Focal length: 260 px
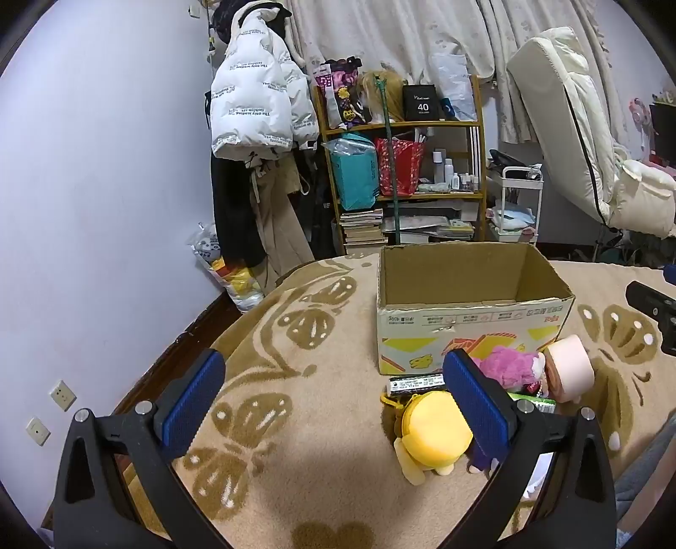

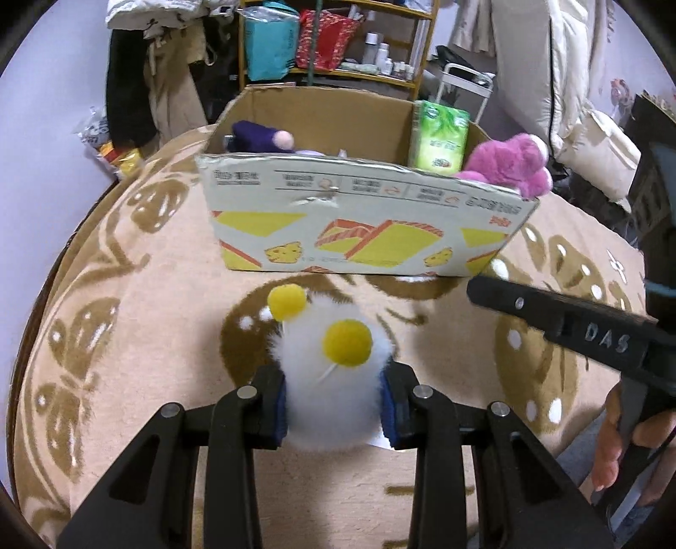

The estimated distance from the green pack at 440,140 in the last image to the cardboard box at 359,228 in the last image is 139 mm.
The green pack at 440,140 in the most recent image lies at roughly 216 mm from the camera.
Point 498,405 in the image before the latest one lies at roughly 60 mm from the camera.
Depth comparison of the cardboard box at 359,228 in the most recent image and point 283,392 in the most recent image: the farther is the cardboard box at 359,228 in the most recent image.
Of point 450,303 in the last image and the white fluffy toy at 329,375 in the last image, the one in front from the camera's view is the white fluffy toy at 329,375 in the last image.
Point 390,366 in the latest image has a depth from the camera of 94 mm.
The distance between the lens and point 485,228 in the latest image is 179 mm.
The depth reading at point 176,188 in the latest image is 283 mm.
